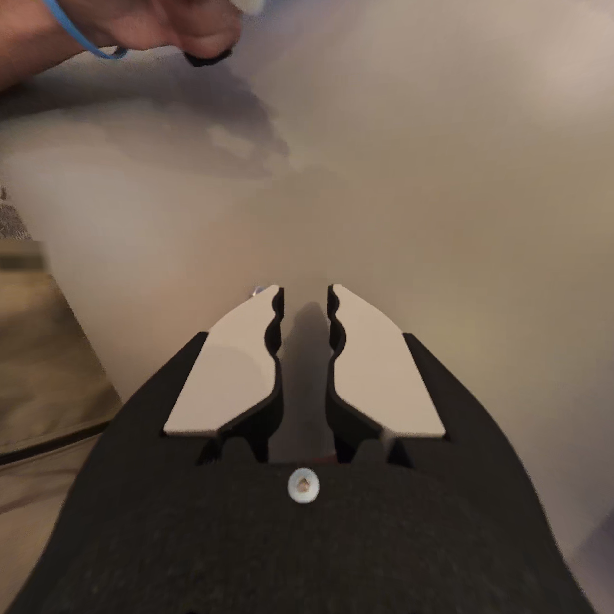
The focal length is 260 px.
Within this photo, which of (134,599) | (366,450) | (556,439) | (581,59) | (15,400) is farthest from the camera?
(581,59)

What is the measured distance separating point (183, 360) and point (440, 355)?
5.65 inches

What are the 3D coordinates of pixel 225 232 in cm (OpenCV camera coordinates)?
(-5.8, -5.3, 18.4)

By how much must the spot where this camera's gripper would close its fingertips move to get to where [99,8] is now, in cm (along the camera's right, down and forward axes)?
(-12.5, -17.2, 1.3)

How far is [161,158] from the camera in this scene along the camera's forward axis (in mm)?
201

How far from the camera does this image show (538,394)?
0.150 metres

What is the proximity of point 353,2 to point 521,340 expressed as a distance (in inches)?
12.10

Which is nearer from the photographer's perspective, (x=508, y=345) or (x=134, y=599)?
(x=134, y=599)

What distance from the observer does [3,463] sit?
14.9 cm

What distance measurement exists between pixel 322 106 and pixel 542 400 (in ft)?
0.826

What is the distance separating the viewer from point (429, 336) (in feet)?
0.528

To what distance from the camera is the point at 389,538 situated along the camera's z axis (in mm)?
43

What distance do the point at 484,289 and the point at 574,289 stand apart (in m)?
0.054

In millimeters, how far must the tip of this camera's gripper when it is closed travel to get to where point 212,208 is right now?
104

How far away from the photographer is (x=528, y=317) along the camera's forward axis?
16.0 cm

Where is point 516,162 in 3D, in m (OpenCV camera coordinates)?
(0.149, -0.103, 0.183)

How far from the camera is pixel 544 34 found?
0.672ft

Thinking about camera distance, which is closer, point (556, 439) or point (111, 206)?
point (556, 439)

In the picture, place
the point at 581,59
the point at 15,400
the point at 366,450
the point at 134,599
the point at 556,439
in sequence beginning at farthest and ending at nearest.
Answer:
the point at 581,59 > the point at 15,400 > the point at 556,439 > the point at 366,450 > the point at 134,599

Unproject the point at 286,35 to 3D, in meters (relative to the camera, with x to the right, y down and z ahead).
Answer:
(-0.018, -0.232, 0.221)

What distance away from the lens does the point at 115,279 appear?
181 millimetres

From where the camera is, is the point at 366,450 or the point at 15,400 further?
the point at 15,400

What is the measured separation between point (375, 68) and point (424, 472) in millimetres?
276

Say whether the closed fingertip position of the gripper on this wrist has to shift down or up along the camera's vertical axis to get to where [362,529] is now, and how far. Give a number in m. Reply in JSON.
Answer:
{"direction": "down", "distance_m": 0.047}

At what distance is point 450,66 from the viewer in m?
0.204

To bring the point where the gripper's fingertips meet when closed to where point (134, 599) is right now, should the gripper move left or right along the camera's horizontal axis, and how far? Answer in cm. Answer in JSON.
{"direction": "left", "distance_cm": 2.4}

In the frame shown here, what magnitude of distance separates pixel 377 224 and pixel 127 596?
0.620ft
